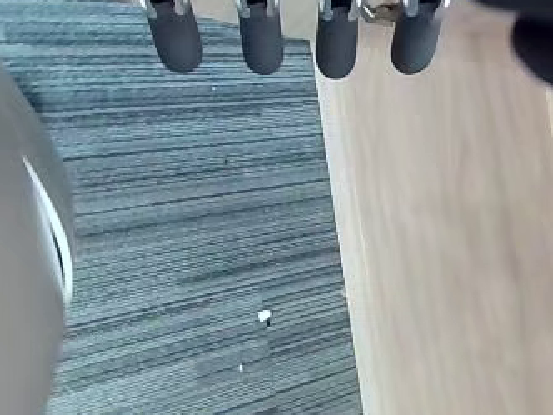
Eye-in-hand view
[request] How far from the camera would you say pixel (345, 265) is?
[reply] About 68.3 cm.
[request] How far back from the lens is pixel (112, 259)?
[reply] About 59.1 cm.
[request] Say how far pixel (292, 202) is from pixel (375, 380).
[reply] About 25.0 cm.
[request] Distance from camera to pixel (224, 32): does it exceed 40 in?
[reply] No.
